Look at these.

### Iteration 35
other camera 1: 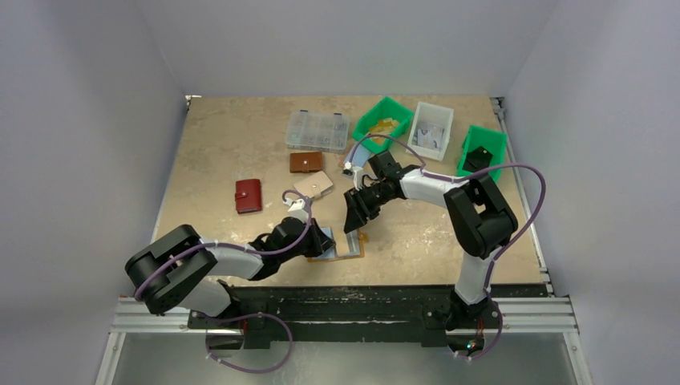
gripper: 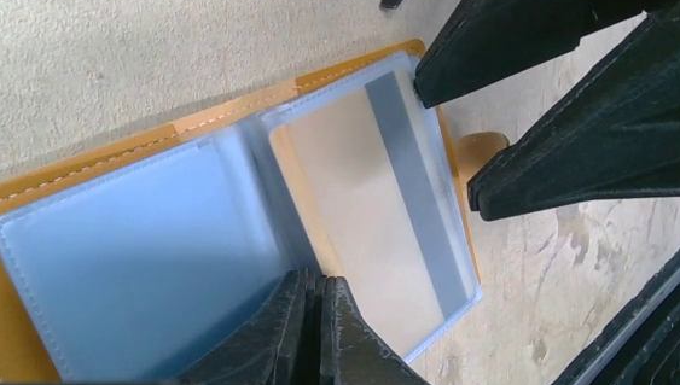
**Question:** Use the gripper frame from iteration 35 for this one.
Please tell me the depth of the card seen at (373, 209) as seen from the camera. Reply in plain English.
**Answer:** The card seen at (373, 209) has a depth from the camera of 6.2 inches.

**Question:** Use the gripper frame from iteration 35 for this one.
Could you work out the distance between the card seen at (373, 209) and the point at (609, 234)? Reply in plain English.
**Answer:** The distance of the card seen at (373, 209) from the point at (609, 234) is about 8.5 inches.


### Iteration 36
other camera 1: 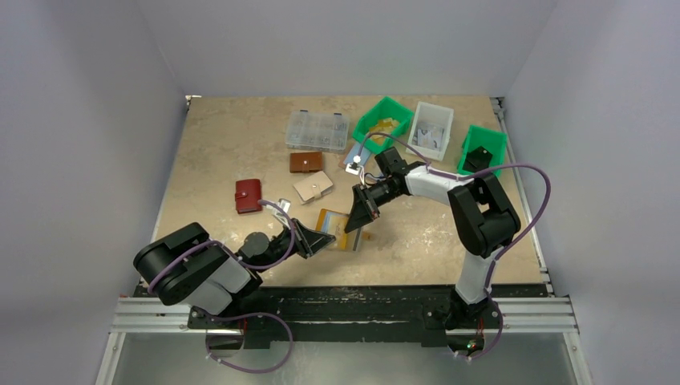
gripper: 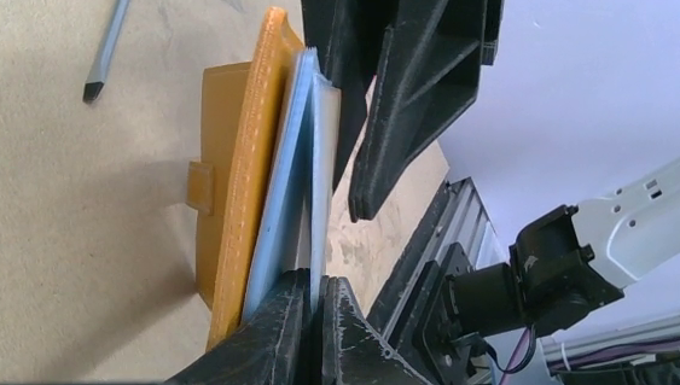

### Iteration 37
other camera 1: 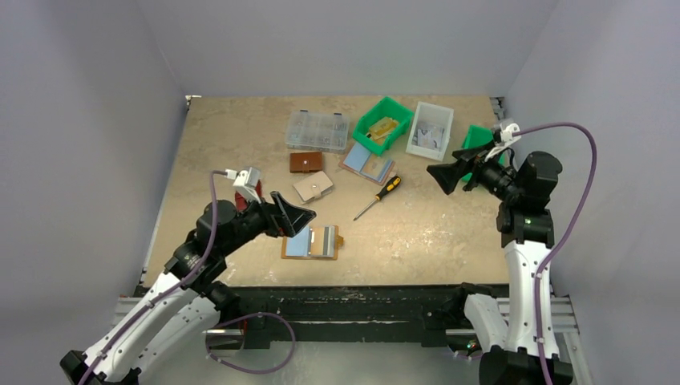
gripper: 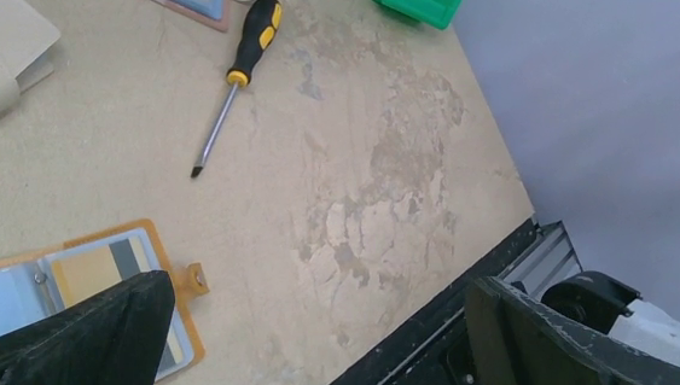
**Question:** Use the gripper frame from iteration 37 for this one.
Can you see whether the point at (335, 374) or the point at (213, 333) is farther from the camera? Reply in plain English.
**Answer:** Of the point at (335, 374) and the point at (213, 333), the one sitting further away is the point at (335, 374).

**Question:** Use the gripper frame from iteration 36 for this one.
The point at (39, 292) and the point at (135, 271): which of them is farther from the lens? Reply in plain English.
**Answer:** Between the point at (39, 292) and the point at (135, 271), the one lying at greater depth is the point at (135, 271).

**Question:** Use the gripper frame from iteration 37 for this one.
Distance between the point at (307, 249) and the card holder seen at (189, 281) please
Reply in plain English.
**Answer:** The straight-line distance between the point at (307, 249) and the card holder seen at (189, 281) is 5.4 inches.

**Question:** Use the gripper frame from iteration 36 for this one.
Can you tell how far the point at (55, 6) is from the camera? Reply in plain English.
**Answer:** Seen from the camera, the point at (55, 6) lies at a depth of 9.2 inches.

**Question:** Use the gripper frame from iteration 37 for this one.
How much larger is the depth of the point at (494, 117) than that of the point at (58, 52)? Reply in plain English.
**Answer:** Taking the point at (58, 52) as the reference, the point at (494, 117) is farther away by 18.4 inches.

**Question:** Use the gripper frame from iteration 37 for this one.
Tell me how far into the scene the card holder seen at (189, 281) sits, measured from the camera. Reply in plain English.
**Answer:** The card holder seen at (189, 281) sits 13.2 inches from the camera.

